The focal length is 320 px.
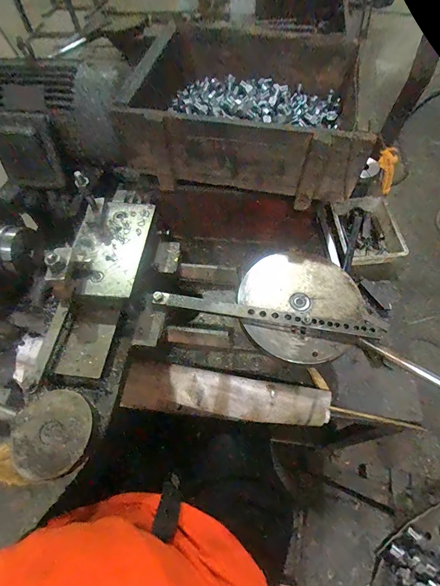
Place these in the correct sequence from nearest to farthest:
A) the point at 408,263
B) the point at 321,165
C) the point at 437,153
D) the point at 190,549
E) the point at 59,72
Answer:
the point at 190,549 → the point at 321,165 → the point at 59,72 → the point at 408,263 → the point at 437,153

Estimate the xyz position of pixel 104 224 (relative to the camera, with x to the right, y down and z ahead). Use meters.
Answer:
(-0.187, -0.112, 0.514)

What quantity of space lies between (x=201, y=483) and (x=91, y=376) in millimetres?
288

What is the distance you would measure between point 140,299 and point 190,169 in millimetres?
251

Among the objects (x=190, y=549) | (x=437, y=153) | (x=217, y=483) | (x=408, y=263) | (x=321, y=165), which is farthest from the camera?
(x=437, y=153)

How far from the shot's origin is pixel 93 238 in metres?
0.501

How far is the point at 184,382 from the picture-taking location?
56.0 centimetres

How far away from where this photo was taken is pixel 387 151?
0.770 meters

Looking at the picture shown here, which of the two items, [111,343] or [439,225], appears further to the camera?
[439,225]

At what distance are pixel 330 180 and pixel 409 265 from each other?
4.306 feet

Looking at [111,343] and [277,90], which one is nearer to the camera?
[111,343]

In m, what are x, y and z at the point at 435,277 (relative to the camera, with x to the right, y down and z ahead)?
(1.038, -0.074, 1.526)

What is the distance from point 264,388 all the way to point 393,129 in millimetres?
655

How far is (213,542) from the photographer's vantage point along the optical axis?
0.438 m

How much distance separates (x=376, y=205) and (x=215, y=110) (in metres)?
0.427

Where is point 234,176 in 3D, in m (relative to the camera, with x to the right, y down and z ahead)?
(0.025, -0.208, 0.564)

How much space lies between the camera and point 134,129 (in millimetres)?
527

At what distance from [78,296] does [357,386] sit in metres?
0.495

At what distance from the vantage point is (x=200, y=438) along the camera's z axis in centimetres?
58.0

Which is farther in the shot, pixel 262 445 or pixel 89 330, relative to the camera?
pixel 262 445

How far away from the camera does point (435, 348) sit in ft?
4.680

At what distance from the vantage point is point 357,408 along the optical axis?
0.554m

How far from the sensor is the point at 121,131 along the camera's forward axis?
0.532 m
